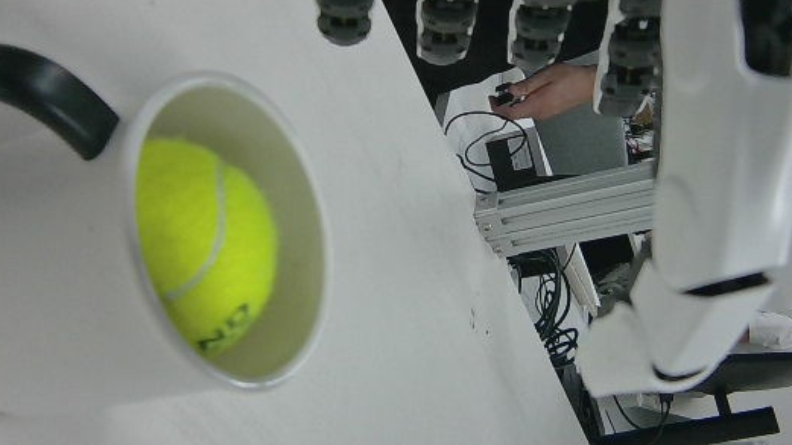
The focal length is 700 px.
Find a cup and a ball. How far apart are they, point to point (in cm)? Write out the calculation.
Cup: at (73, 313), depth ≈ 16.7 cm
Ball: at (204, 246), depth ≈ 20.4 cm
Difference across the image ≈ 2.1 cm
Depth difference = 20.4 - 16.7 = 3.7 cm
Distance = √(difference across the image² + depth difference²) = √(2.1² + 3.7²) = 4.3 cm
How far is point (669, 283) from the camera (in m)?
0.105
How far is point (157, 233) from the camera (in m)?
0.190
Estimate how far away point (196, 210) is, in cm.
20.6
